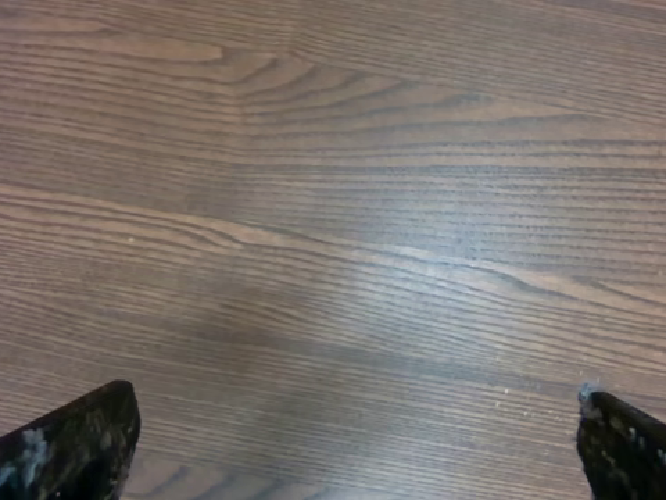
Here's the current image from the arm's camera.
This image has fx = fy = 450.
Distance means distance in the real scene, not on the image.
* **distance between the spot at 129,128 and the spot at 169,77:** 1.8 inches.
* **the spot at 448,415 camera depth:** 11.7 inches.
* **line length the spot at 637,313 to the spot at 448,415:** 6.0 inches.
